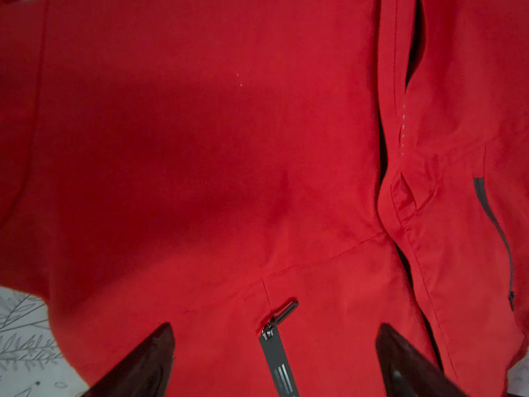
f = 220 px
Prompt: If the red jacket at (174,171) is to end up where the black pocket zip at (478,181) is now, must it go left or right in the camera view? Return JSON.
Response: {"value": "right"}

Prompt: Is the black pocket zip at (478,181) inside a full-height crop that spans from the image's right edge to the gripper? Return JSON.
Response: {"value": "yes"}

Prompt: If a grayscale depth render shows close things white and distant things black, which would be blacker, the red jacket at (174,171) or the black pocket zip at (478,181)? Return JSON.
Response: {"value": "the black pocket zip"}

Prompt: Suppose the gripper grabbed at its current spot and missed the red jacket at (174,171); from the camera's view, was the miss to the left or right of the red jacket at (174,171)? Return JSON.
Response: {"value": "right"}

